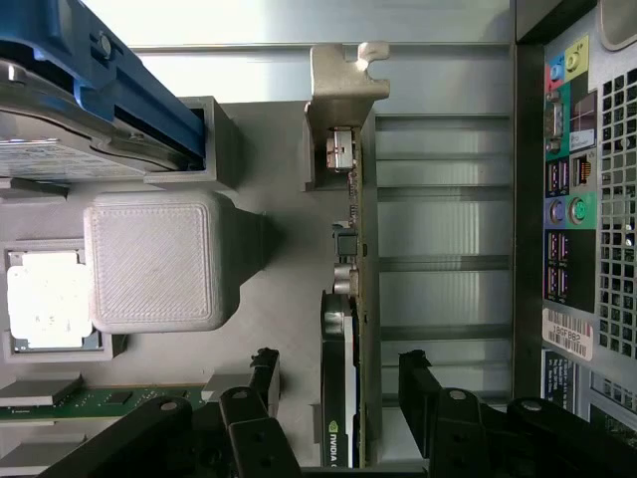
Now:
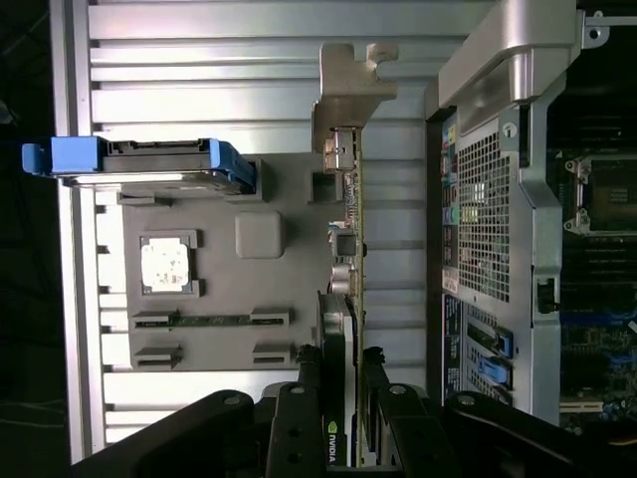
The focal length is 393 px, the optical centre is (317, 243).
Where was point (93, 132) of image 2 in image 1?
out of view
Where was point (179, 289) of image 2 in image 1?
[77, 343]
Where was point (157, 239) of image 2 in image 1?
[37, 255]
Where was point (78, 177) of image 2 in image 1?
out of view
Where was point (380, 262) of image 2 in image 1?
[429, 293]
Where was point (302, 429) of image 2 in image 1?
on the gripper
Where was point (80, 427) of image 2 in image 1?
out of view
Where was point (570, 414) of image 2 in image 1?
out of view
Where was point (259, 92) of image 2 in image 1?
out of view
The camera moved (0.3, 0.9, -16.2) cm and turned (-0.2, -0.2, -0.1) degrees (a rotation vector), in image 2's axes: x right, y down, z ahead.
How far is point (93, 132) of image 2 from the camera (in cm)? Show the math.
Same point in image 1: out of view, so can't triangulate
Depth by eye: about 38.4 cm
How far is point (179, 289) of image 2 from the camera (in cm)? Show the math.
Same point in image 1: (77, 343)
Lens distortion: small
With the camera's turn undone = (77, 343) rotated by (0.2, 0.2, 0.1) degrees = (79, 341)
Parallax in x = 79 - 179 = -100 px
Pixels from centre = 79 - 317 = -238 px
Depth = (focal length * move right - pixels from centre * move ahead) / parallax = (393 * 0.3 - (-238) * (-16.2)) / (-100) = (117.9 - 3855.6) / (-100) = -3737.7 / (-100) = 37.4 cm
